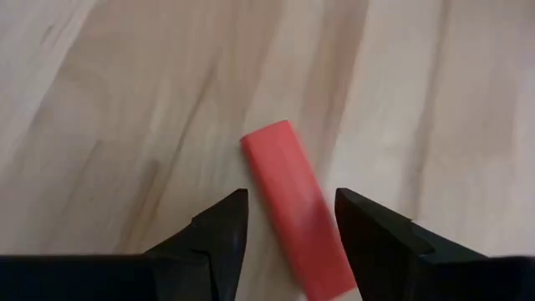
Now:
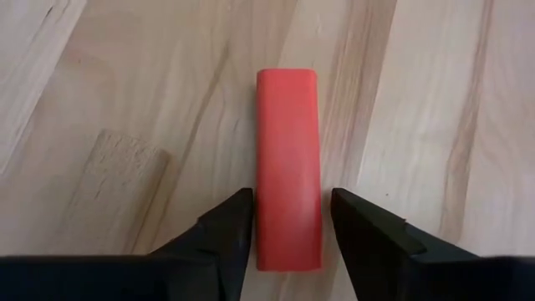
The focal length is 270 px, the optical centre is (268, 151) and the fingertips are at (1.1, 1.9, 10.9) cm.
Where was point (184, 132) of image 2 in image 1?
[172, 143]
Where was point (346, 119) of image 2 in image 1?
[318, 133]
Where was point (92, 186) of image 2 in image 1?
[87, 190]
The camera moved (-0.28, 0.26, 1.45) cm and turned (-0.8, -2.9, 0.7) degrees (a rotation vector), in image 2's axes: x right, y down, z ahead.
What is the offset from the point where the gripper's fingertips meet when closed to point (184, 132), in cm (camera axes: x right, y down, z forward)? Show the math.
Same point in image 1: (172, 143)
Lens distortion: small
Without the rotation = (172, 143) rotated by (0.8, 2.9, -0.7) degrees = (187, 140)
Parallax in y = 140 − 132 = 8 px, too small to triangulate
Depth ≈ 11.0 cm
Right of the camera = (x − centre x) × depth / focal length = (184 − 268) × 11.0 / 270 = -3.4 cm
Down from the camera = (y − centre y) × depth / focal length = (132 − 151) × 11.0 / 270 = -0.8 cm
Offset = (right, down, depth) − fingertips = (-3.4, -0.8, 11.0) − (1.1, 1.9, 10.9) = (-4.5, -2.7, 0.1) cm
Would closing now pinch that exact spot? no
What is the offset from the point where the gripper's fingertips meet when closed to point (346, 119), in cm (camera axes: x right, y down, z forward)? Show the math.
Same point in image 1: (318, 133)
Lens distortion: small
Without the rotation = (318, 133) rotated by (0.8, 2.9, -0.7) degrees = (332, 128)
Parallax in x = 332 − 346 = -14 px
Pixels from centre = 332 − 268 = 64 px
Depth = (focal length × move right − pixels from centre × move ahead) / parallax = (270 × (-0.28) − 64 × 1.45) / (-14) = (-75.6 − 92.8) / (-14) = -168.4 / (-14) = 12.0 cm
Right of the camera = (x − centre x) × depth / focal length = (346 − 268) × 12.0 / 270 = 3.5 cm
Down from the camera = (y − centre y) × depth / focal length = (119 − 151) × 12.0 / 270 = -1.4 cm
Offset = (right, down, depth) − fingertips = (3.5, -1.4, 12.0) − (1.1, 1.9, 10.9) = (2.4, -3.3, 1.1) cm
Would closing now pinch that exact spot? no
